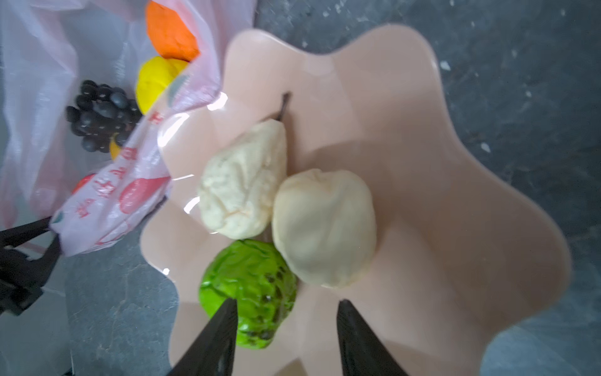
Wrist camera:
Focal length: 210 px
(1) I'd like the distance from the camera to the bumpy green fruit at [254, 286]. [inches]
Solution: 5.0 in
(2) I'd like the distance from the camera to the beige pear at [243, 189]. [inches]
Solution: 5.5 in
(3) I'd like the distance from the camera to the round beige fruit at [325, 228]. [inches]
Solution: 4.5 in
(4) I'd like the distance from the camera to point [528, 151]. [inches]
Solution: 4.8 in
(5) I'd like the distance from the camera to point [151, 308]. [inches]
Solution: 12.0 in
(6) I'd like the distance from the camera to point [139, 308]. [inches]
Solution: 12.6 in
